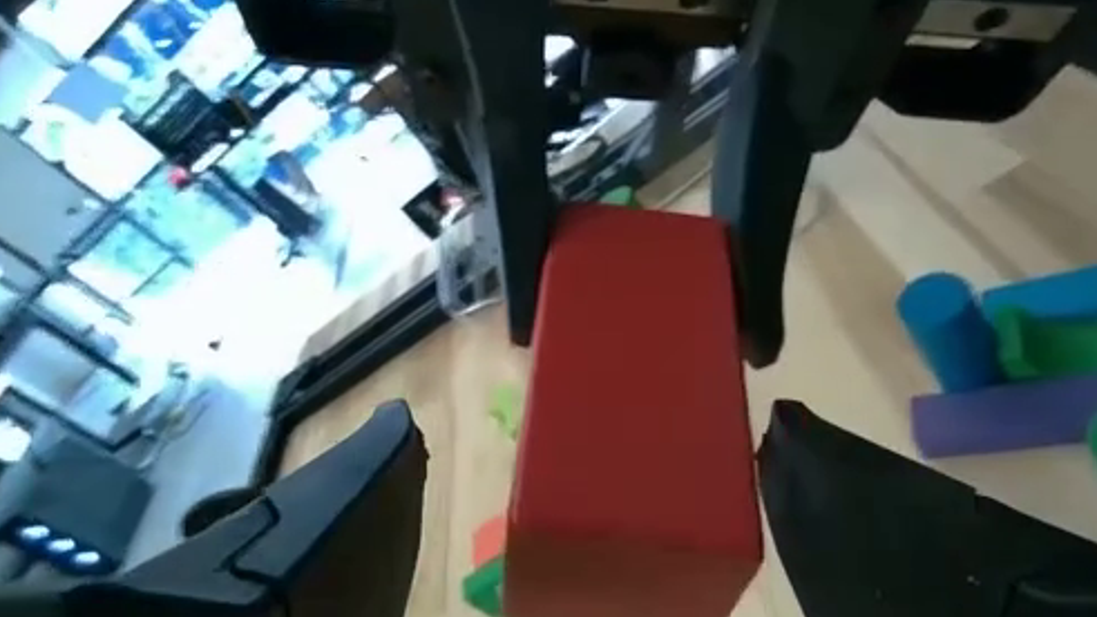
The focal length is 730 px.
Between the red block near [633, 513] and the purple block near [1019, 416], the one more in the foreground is the red block.
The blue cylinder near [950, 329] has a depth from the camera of 29.1 cm.
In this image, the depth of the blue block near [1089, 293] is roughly 30.0 cm.
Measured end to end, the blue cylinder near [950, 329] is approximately 5.3 cm.
